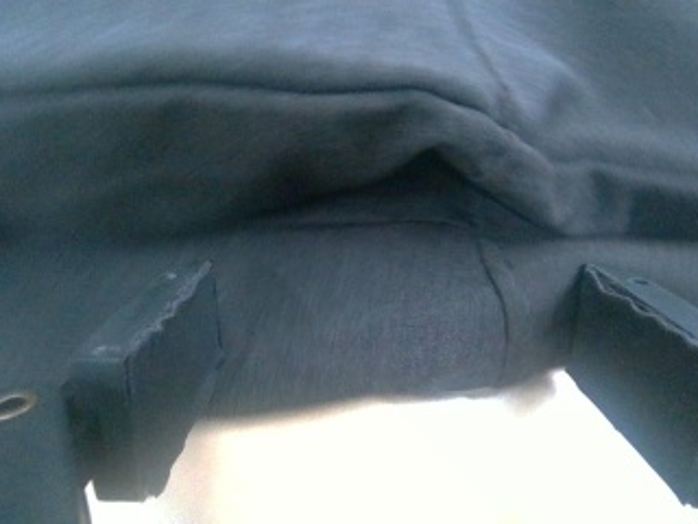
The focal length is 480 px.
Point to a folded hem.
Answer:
(360, 295)

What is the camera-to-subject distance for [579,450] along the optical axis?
4.07 inches

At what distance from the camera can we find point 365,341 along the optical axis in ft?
0.31

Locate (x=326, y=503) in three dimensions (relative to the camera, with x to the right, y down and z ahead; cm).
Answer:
(-0.4, 4.7, 9.3)

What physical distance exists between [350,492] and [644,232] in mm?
88

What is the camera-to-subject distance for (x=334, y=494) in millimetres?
94

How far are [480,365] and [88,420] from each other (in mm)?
71

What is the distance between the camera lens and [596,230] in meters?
0.11

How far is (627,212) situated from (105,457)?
4.43 inches

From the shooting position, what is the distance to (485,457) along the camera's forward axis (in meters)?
0.10

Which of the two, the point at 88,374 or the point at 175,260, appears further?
the point at 175,260

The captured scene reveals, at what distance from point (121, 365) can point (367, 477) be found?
56 millimetres

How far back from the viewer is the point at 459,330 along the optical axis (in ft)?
0.32

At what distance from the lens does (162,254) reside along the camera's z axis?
116mm

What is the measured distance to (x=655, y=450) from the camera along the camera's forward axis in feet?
0.24

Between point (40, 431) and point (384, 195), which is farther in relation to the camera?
point (384, 195)

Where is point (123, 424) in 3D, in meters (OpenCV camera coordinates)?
(-0.031, 0.022, 0.064)
